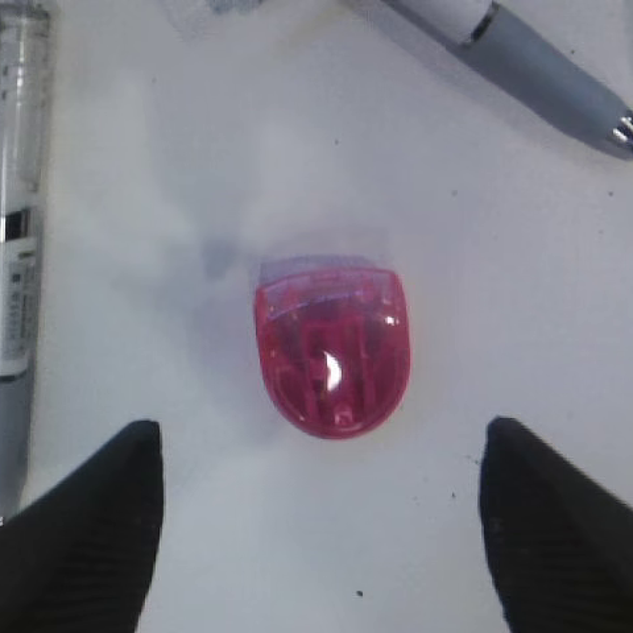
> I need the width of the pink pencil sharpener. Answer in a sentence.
Width-wise, the pink pencil sharpener comes in at 3.6 cm.
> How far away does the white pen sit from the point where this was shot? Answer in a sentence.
The white pen appears at a camera distance of 15.1 cm.
